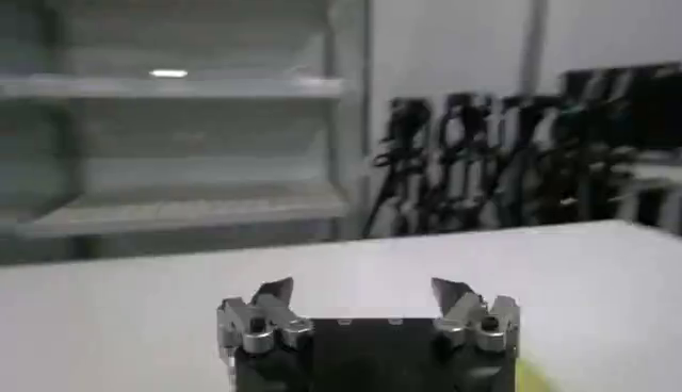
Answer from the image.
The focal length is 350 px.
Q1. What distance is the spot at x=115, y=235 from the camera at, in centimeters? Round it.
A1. About 129 centimeters from the camera.

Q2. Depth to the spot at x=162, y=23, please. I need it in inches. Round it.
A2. Close to 47 inches.

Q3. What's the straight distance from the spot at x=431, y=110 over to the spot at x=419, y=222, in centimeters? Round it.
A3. Around 37 centimeters, point to point.

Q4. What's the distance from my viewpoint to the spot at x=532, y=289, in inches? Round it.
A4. Close to 19 inches.

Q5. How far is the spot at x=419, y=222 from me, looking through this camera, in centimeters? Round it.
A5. Close to 120 centimeters.

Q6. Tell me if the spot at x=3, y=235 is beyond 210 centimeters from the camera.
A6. no

